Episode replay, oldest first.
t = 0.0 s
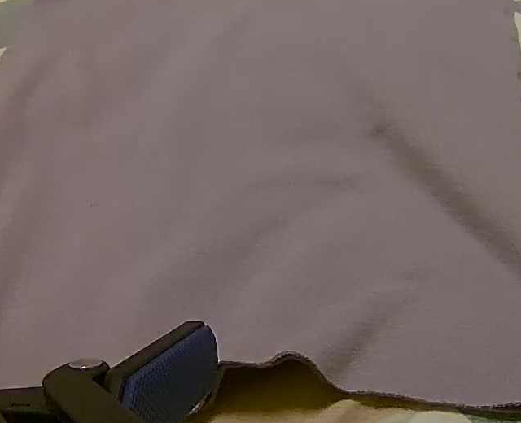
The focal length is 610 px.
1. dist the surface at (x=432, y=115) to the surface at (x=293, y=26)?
Around 5.3 inches.
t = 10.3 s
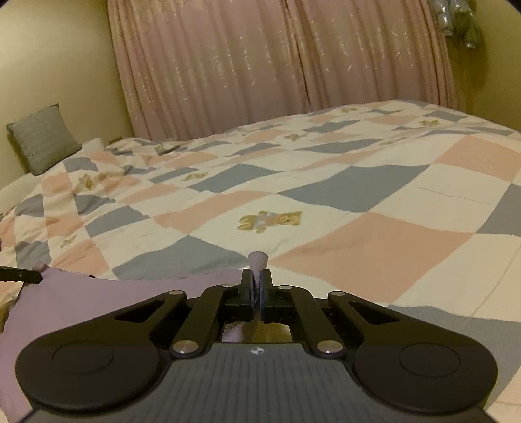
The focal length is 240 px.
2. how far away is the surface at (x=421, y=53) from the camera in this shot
Around 45.0 inches.
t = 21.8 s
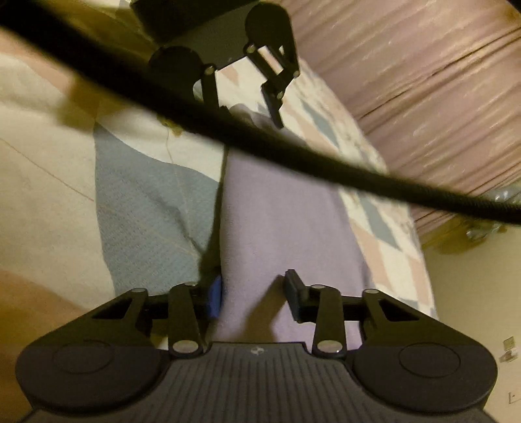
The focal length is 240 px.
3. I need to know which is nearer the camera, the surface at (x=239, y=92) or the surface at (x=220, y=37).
The surface at (x=220, y=37).
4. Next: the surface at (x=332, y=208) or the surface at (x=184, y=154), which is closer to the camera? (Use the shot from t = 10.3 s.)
The surface at (x=332, y=208).
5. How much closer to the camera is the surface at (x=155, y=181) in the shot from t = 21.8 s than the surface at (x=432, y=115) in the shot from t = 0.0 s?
4.6 inches.
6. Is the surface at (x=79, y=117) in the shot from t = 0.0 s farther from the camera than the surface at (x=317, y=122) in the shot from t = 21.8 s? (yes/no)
No.
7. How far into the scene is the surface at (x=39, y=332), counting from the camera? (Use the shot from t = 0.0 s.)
Around 9.7 inches.
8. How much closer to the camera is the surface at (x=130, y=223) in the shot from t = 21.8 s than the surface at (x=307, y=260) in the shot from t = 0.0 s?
4.0 inches.
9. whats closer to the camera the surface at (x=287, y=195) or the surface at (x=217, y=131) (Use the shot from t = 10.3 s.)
The surface at (x=287, y=195).
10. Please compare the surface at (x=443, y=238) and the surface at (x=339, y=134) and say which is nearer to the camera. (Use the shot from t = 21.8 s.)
The surface at (x=339, y=134).
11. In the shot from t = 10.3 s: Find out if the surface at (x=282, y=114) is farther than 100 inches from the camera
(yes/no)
No.
